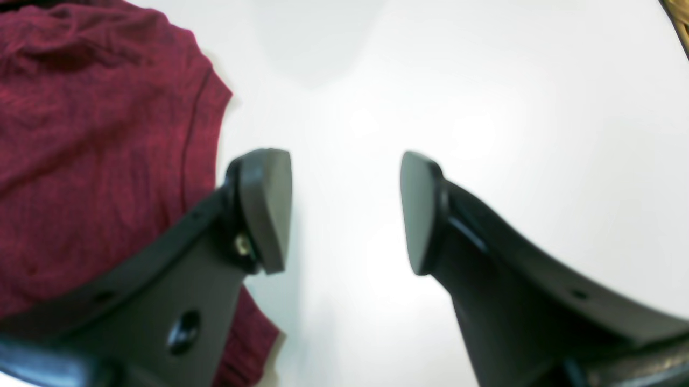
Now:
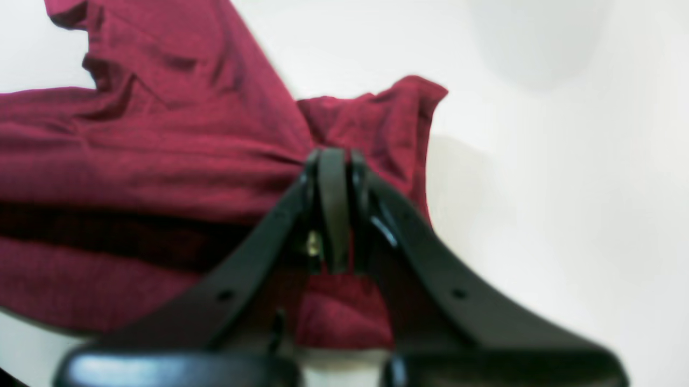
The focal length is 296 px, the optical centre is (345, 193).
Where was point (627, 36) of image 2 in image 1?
[398, 38]
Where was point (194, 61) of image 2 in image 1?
out of view
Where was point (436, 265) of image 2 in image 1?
on the gripper
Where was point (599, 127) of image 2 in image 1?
[366, 124]
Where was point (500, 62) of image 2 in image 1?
[282, 59]
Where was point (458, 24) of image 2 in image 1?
[243, 15]
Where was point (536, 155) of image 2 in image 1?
[309, 154]
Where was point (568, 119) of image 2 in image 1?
[341, 118]
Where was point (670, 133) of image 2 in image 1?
[422, 129]
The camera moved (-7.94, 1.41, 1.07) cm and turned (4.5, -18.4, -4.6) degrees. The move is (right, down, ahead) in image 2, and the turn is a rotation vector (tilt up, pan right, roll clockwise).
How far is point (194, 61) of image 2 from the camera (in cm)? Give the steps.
In image 1: out of view, so can't triangulate
Depth ~ 21.5 cm
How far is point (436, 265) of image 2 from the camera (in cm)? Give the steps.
In image 1: it moves with the camera, so can't triangulate
Depth ~ 6.5 cm
